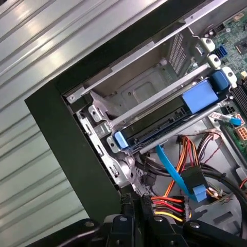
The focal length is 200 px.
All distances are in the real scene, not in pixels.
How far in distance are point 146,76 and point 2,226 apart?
39.7cm

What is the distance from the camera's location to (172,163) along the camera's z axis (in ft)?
1.105

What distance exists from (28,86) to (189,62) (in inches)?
11.72

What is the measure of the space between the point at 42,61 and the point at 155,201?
331 millimetres

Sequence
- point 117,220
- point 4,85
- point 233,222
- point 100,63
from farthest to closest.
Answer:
point 4,85 > point 233,222 > point 100,63 > point 117,220

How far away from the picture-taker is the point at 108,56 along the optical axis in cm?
18.3

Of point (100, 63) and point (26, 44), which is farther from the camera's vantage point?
point (26, 44)

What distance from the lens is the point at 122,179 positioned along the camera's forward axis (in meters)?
0.187

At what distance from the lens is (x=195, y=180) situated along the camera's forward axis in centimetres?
13.9

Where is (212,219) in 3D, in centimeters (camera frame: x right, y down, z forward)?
(12.2, 13.2, 27.7)

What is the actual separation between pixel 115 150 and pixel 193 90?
9.1 centimetres

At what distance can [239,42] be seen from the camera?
314 millimetres

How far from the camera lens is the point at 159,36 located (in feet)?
0.602

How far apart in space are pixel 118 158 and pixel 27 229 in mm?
309

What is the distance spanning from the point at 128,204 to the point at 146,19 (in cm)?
15.3

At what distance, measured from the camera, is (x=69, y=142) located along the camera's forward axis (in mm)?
189

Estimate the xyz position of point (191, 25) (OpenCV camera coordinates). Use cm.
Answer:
(6.1, -8.8, 18.4)

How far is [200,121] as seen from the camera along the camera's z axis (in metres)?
0.331

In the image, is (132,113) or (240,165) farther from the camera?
(240,165)

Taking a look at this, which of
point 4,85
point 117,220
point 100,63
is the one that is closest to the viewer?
point 117,220

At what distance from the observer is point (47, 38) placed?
1.244ft

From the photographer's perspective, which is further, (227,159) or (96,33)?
(96,33)

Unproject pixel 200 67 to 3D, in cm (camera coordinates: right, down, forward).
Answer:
(7.2, -5.2, 19.1)
